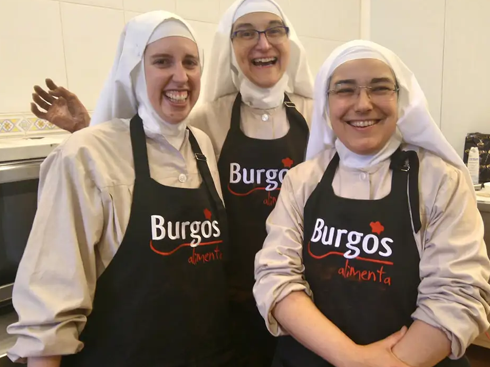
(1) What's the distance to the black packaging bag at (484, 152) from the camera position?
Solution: Roughly 2.96 m from the viewpoint.
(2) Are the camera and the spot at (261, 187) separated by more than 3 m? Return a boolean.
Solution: false
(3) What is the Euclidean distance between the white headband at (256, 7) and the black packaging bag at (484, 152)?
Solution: The distance is about 1.45 m.
